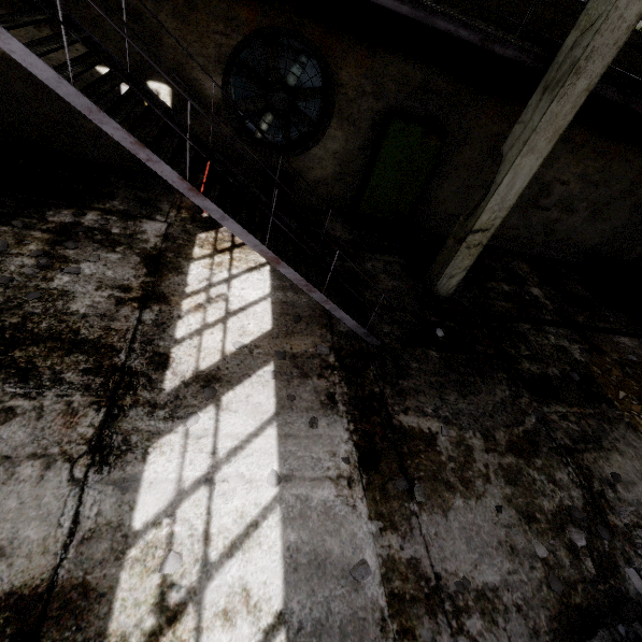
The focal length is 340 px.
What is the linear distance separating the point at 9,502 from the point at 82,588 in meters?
0.97

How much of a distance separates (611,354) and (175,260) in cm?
911

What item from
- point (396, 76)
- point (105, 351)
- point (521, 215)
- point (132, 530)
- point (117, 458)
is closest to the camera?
point (132, 530)

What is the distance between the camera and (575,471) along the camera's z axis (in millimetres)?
4816

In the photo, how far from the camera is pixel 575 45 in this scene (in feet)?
14.6

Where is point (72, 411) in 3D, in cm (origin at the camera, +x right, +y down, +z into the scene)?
(-255, 92, 357)

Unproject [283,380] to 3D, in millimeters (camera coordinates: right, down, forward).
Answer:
(-498, 782, 4569)

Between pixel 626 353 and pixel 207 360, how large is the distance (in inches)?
354

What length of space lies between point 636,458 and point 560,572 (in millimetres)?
2893

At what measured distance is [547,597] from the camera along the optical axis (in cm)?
352

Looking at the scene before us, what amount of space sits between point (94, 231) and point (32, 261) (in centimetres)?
107

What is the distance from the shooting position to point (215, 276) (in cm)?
567

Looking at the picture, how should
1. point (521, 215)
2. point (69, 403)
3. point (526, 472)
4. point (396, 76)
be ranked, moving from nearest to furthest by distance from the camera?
point (69, 403)
point (526, 472)
point (396, 76)
point (521, 215)

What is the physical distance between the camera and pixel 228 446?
3741mm

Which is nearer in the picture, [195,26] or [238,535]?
[238,535]

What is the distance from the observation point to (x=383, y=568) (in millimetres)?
3304

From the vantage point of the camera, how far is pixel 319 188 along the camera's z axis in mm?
8249

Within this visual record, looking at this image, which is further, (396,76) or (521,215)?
(521,215)

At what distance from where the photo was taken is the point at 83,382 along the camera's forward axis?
3819 millimetres

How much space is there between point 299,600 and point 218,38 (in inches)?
322

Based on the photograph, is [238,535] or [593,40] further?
[593,40]

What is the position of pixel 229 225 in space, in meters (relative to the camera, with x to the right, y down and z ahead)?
(-1.00, -1.05, 3.78)

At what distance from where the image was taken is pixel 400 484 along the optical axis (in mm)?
3936
